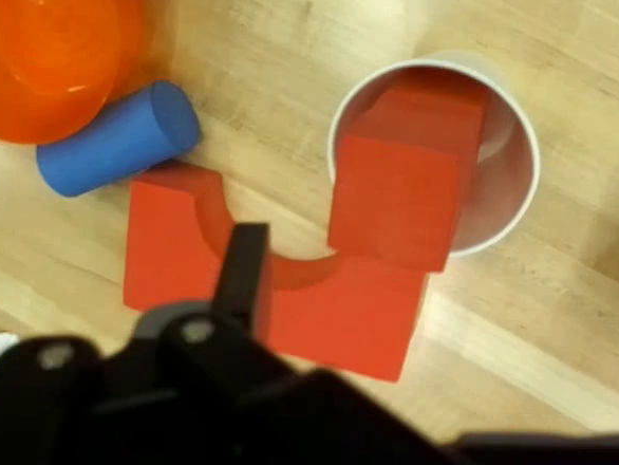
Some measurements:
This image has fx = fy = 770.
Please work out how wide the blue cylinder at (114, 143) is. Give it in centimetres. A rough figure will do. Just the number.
3
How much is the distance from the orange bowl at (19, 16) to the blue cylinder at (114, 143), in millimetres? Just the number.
97
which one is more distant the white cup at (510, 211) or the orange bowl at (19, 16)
orange bowl
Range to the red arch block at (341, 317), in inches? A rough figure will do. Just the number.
15
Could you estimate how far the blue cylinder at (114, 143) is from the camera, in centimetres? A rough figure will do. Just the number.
38
